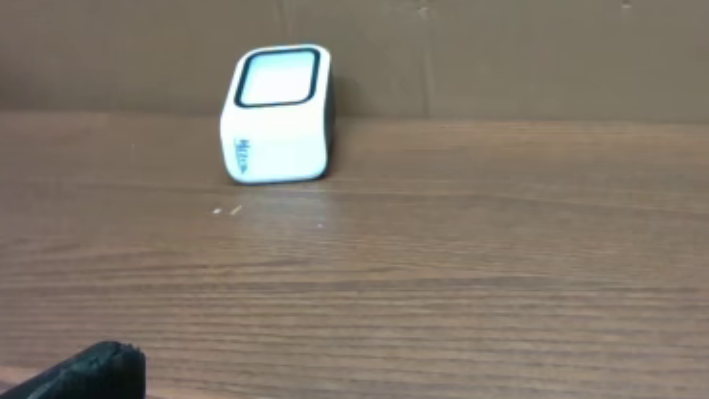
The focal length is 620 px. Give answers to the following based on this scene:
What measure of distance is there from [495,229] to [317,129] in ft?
0.58

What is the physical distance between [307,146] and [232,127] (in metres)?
0.07

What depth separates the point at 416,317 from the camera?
382mm

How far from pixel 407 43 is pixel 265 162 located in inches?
7.54

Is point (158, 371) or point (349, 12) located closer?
point (158, 371)

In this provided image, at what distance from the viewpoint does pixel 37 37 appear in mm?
781

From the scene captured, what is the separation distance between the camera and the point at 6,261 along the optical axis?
50.8 centimetres

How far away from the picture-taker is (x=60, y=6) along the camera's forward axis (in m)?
0.75

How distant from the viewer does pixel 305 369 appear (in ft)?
1.18

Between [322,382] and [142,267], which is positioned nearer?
[322,382]

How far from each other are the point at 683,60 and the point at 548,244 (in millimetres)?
253

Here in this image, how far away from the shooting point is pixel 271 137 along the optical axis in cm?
53.6

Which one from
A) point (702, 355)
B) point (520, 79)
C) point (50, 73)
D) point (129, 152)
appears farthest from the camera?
point (50, 73)

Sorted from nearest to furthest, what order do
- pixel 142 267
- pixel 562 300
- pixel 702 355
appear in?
1. pixel 702 355
2. pixel 562 300
3. pixel 142 267

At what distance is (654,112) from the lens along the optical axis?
0.56 meters

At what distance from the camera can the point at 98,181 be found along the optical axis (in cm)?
61.5

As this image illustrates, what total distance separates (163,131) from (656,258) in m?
0.53

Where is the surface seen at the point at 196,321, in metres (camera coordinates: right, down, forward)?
(-0.096, 0.075, 0.413)

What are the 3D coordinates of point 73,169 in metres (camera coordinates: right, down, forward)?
(-0.268, -0.031, 0.645)

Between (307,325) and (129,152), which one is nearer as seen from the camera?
(307,325)

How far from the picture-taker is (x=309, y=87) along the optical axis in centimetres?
55.8

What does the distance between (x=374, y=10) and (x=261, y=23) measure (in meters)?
0.13

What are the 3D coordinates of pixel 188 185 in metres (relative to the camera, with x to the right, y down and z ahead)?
(-0.145, -0.014, 0.581)
